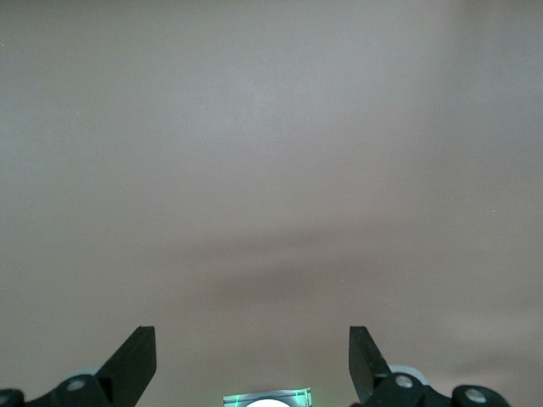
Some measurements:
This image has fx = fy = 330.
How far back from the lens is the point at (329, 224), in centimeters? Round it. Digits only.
67
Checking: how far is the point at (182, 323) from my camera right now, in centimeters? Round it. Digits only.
70
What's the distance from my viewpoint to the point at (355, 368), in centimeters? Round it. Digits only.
14
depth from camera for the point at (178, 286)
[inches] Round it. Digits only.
27
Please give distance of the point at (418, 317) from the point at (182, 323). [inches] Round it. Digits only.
20
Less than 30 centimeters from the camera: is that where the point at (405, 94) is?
No
